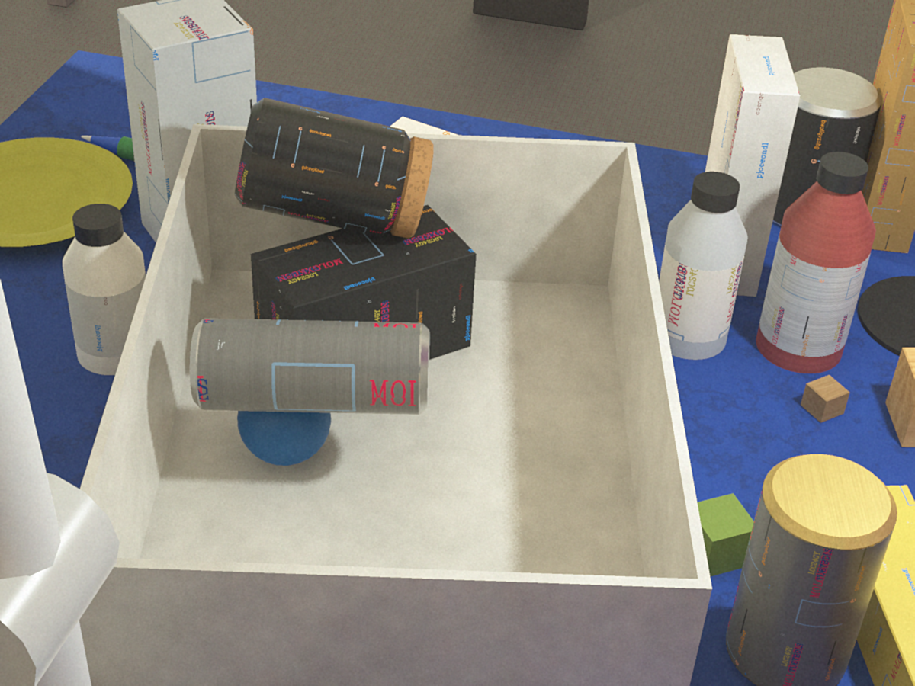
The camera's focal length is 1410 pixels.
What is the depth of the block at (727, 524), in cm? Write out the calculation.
Actual size ~ 4.2 cm
Edge pixels: (722, 496), (735, 569)
Apparent size = sqrt((735 - 722)**2 + (569 - 496)**2) = 74 px
Depth = focal length * actual size / apparent size = 1410 * 4.2 / 74 = 80.0 cm
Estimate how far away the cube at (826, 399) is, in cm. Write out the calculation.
Actual size ~ 3.1 cm
Edge pixels: (807, 383), (842, 413)
Apparent size = sqrt((842 - 807)**2 + (413 - 383)**2) = 46 px
Depth = focal length * actual size / apparent size = 1410 * 3.1 / 46 = 95.0 cm
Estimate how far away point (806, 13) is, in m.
2.948
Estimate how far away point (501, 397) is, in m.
0.925
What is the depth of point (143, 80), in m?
0.953
